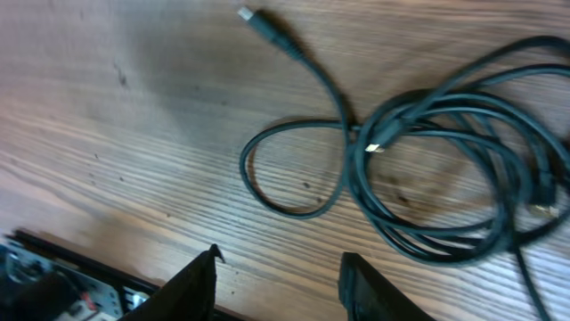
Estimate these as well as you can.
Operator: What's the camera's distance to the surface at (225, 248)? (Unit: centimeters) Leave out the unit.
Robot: 31.8
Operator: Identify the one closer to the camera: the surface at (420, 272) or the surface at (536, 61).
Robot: surface at (536, 61)
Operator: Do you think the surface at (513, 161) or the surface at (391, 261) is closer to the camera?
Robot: surface at (513, 161)
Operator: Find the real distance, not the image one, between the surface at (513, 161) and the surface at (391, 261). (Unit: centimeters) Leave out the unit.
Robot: 12.3
